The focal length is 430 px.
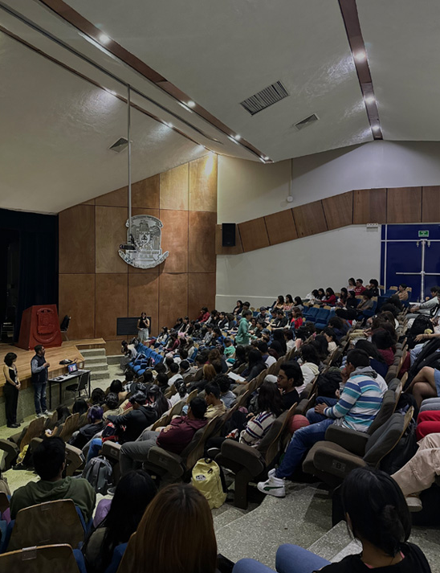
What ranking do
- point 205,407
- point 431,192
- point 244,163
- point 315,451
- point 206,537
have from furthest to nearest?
point 244,163, point 431,192, point 205,407, point 315,451, point 206,537

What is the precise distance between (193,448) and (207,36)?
4596mm

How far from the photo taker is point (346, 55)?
6342 millimetres

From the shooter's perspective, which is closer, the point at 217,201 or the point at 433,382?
the point at 433,382

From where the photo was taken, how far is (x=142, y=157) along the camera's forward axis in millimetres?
11020

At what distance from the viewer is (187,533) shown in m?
1.21

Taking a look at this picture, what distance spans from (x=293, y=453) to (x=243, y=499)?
0.53 m

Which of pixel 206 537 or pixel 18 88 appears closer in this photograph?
pixel 206 537

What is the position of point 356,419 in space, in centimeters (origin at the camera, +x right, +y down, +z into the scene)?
(99, 96, 316)

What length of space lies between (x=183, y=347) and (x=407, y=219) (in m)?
6.62

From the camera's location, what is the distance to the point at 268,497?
3132mm

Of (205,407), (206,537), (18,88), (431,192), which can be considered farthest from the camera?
(431,192)

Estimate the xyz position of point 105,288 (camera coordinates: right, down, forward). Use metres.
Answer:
(-3.31, 0.04, 12.48)

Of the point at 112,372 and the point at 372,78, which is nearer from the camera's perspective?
the point at 372,78

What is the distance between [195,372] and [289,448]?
3.30m

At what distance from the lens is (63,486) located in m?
2.33

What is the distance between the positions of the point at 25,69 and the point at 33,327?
628 cm

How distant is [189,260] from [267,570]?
40.3 feet

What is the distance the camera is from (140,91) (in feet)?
24.2

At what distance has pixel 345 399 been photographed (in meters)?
3.18

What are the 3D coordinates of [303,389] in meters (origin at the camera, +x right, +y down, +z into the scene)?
(0.81, 1.00, 4.25)

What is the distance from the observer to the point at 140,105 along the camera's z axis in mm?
8256

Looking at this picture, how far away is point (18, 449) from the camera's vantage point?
5.21 meters
